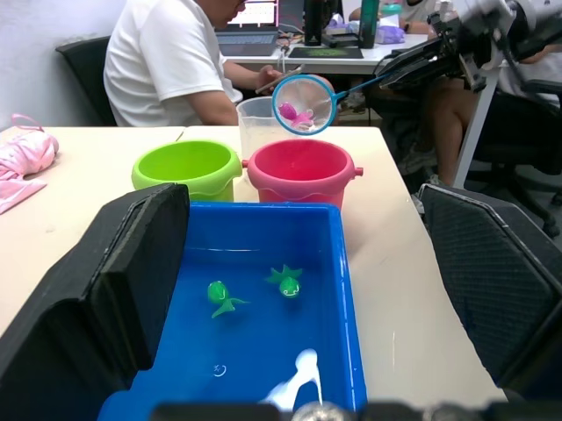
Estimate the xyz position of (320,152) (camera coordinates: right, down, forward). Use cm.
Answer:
(5.0, -6.7, 41.9)

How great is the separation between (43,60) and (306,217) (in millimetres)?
918

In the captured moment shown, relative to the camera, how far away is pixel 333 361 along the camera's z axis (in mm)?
234

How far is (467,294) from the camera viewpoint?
77mm

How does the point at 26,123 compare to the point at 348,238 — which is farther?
the point at 26,123

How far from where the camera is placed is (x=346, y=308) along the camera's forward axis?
234 mm

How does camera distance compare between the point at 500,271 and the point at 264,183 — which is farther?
the point at 264,183

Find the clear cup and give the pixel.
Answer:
[256,124]

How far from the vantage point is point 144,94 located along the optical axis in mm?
914

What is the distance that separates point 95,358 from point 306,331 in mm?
242

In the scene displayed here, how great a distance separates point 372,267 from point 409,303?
0.053 metres

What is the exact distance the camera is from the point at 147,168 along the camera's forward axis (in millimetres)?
389

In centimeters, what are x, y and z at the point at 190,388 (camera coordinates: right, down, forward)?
(-6.5, 13.2, 25.2)

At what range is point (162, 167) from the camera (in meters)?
0.414

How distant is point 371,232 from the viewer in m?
0.419

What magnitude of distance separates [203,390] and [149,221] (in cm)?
22.4

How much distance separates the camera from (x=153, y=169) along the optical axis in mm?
399

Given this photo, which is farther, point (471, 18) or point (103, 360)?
point (471, 18)
